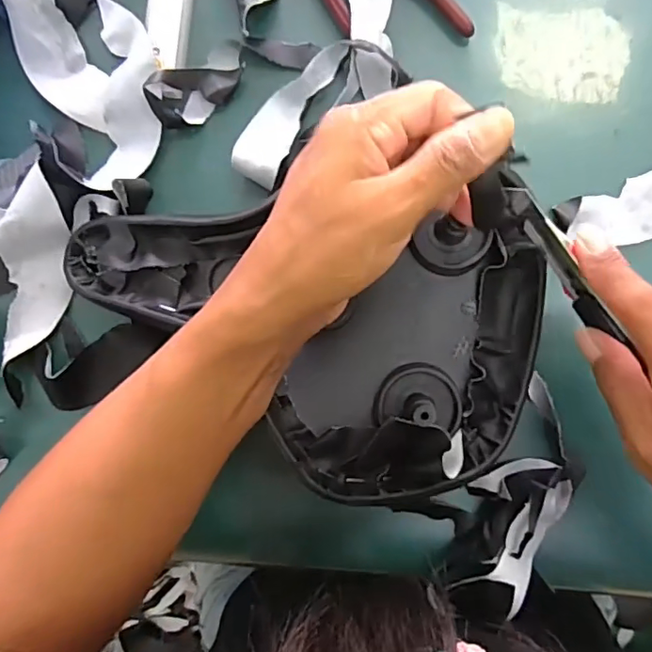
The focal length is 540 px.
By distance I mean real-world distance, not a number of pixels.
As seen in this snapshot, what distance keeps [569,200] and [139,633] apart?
0.677m

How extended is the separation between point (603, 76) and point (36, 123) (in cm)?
34.3

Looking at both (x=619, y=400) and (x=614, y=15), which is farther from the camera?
(x=614, y=15)

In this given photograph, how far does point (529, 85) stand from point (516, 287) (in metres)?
0.136

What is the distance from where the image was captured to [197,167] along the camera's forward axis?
33.2 centimetres

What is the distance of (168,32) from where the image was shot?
0.318m

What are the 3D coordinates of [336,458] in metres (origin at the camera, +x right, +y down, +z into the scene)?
(0.005, 0.063, 0.263)

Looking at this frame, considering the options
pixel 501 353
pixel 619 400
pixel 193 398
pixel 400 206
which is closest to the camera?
pixel 400 206

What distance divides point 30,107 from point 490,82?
0.285 metres

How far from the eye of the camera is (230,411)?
22.7 centimetres

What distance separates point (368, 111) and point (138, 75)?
0.180 meters

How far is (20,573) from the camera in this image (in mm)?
217

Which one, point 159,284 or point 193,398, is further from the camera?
point 159,284

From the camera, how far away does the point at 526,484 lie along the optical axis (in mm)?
298

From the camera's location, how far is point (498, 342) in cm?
28.0

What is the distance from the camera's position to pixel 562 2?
1.037 ft

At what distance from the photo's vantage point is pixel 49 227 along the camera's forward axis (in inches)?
12.29

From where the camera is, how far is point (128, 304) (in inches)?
11.13

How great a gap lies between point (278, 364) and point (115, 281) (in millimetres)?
118

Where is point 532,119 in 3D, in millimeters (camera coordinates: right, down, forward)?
(125, -126, 323)

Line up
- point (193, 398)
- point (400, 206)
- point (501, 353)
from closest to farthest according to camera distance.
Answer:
1. point (400, 206)
2. point (193, 398)
3. point (501, 353)

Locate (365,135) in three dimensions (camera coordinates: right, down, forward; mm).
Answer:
(15, -71, 197)
